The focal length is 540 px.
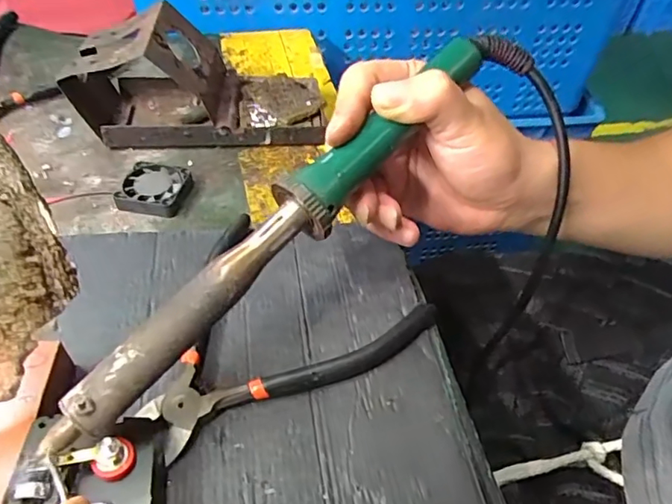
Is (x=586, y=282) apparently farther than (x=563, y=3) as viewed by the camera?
No

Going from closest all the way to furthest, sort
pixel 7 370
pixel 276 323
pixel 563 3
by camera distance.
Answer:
pixel 7 370
pixel 276 323
pixel 563 3

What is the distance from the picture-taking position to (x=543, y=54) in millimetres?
631

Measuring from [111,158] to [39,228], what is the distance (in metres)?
0.19

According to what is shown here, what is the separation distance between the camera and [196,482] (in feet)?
0.76

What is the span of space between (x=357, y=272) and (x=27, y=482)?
188 millimetres

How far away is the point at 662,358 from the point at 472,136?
279mm

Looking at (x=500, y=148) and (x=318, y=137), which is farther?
(x=318, y=137)

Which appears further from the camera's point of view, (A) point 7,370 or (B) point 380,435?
(B) point 380,435

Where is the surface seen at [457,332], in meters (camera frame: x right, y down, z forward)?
(0.101, 0.067, 0.446)

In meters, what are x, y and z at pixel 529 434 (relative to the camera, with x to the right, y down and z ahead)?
(0.149, 0.140, 0.413)

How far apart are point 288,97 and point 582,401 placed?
324 millimetres

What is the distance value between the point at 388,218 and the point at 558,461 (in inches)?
9.31

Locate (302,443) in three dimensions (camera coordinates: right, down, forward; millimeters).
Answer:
(-15, 88, 246)

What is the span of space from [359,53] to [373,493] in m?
0.50

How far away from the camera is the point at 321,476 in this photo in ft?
0.77

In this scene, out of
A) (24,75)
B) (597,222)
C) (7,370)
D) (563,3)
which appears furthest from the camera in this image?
(563,3)

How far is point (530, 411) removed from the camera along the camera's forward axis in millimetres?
424

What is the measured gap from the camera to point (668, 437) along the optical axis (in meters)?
0.34

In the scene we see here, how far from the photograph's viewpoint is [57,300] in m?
0.23

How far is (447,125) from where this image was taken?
9.85 inches

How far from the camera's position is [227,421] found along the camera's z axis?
25.2 centimetres

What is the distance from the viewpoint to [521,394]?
42.5 cm
